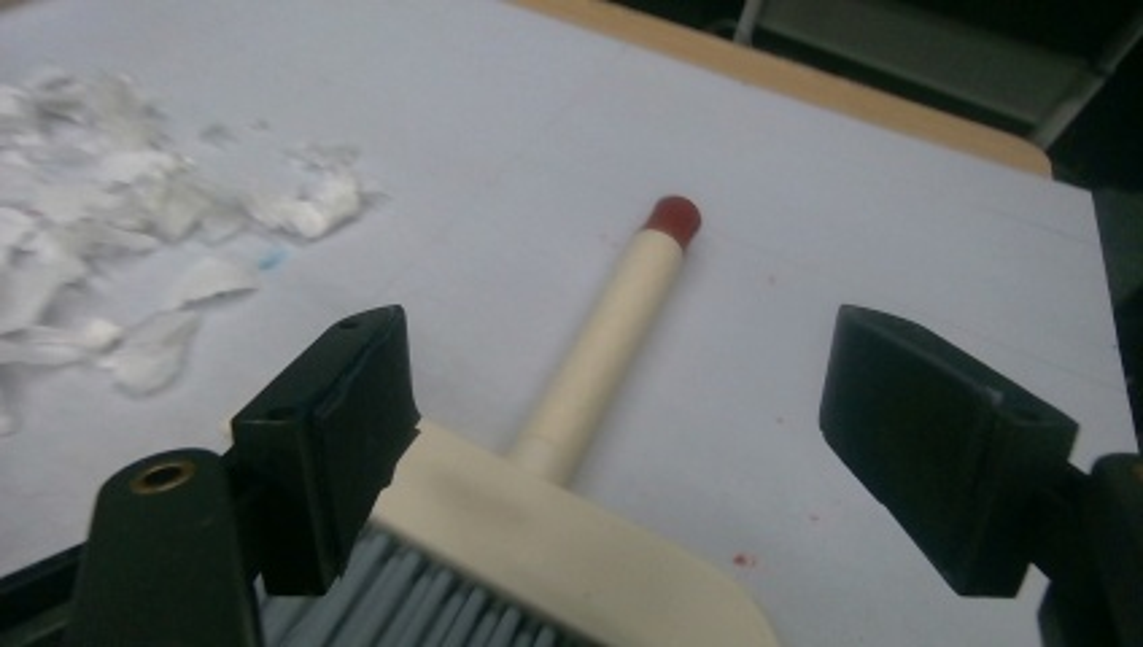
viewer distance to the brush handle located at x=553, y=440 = 19 cm
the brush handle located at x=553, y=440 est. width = 2 cm
